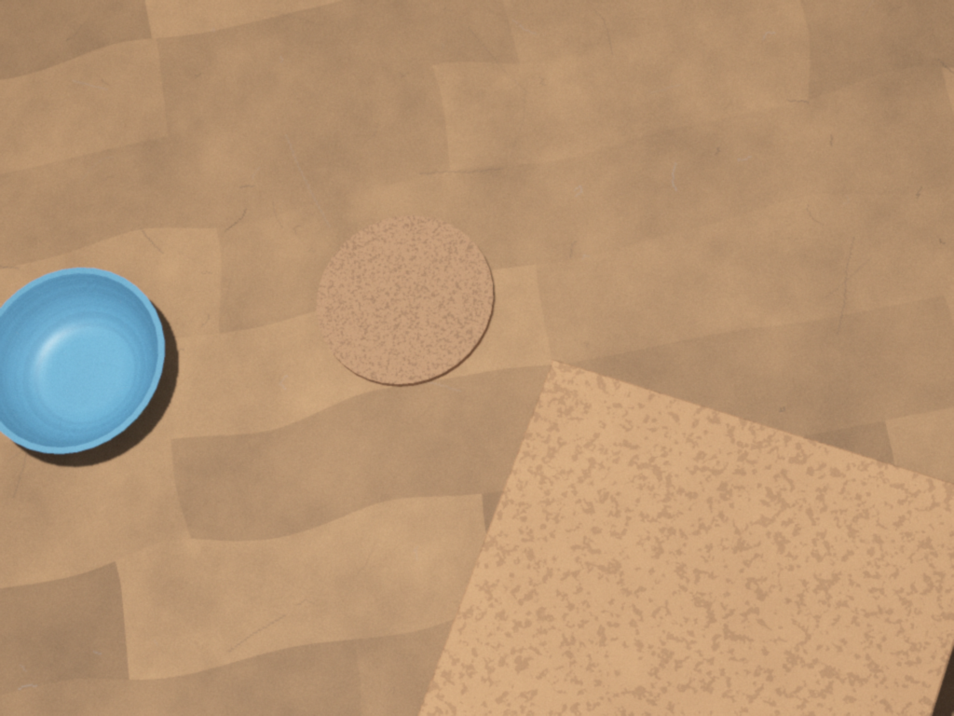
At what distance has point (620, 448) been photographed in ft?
2.819

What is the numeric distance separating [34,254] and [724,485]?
1.203 ft

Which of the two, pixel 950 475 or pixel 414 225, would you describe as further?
pixel 414 225

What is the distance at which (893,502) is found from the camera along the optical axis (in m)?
0.832

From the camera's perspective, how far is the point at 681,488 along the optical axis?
849 millimetres

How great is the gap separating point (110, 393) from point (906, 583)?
0.382 m

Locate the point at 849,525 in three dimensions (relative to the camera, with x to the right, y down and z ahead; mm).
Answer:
(158, 71, 832)

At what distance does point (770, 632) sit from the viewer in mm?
823

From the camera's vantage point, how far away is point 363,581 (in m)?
0.892

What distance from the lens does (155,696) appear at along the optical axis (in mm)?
891

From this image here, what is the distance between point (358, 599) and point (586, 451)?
0.414 ft

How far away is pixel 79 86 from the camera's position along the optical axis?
1002mm

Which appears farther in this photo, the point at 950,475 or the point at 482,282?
the point at 482,282

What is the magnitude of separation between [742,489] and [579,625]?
91 mm

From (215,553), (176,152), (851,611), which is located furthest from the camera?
(176,152)

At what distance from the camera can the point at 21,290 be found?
0.939 metres

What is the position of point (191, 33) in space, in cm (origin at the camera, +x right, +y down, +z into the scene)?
(-14.6, -16.6, 100.1)
